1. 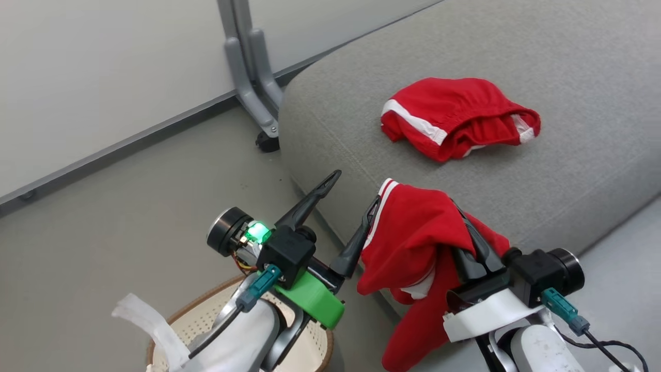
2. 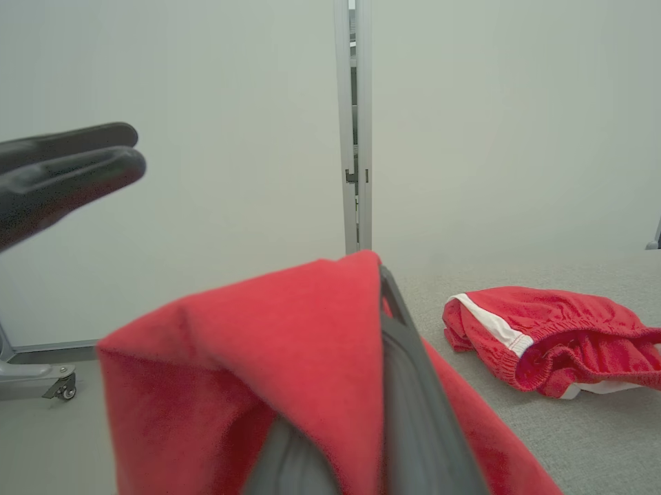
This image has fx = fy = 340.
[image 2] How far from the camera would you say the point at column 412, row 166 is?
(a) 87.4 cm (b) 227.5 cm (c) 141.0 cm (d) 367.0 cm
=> (a) 87.4 cm
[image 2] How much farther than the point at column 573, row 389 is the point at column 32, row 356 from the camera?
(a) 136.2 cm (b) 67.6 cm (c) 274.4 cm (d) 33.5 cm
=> (b) 67.6 cm
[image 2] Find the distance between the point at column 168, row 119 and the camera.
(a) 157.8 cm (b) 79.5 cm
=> (b) 79.5 cm
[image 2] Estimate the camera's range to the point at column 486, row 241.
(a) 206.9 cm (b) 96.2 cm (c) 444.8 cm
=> (b) 96.2 cm
